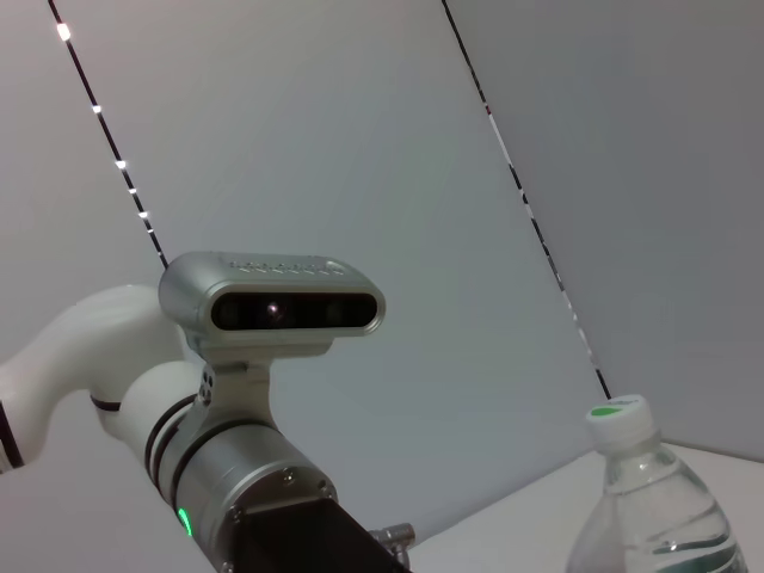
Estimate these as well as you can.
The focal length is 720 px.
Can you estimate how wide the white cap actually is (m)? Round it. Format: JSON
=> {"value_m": 0.03}
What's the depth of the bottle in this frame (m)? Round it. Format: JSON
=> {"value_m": 0.35}
